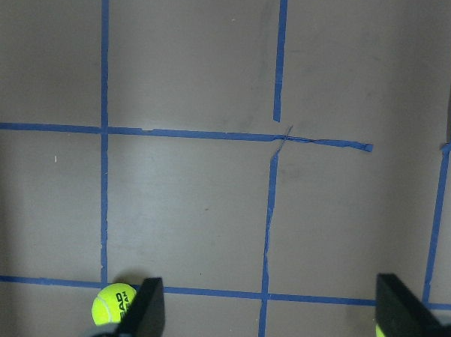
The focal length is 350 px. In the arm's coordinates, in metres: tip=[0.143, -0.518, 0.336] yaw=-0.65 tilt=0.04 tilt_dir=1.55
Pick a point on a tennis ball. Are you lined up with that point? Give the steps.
Tennis ball: pixel (112, 301)
Spot straight below the gripper: (257, 180)
Error right in the picture ≈ -0.199 m
Error up in the picture ≈ -0.155 m
Picture right, in the arm's axes = (cos(yaw), sin(yaw)) = (cos(-0.65), sin(-0.65)) = (0.796, -0.605)
Picture up, in the arm's axes = (-sin(yaw), cos(yaw)) = (0.605, 0.796)
Move = error right × picture right + error up × picture up = -0.199 × (0.796, -0.605) + (-0.155) × (0.605, 0.796) = (-0.252, -0.003) m
Goal = tip + move = (0.143, -0.518) + (-0.252, -0.003) = (-0.109, -0.521) m
Distance to move = √((-0.252)² + (-0.003)²) = 0.252 m
Lined up (within 0.02 m)? 0.252 ≥ 0.02, so no
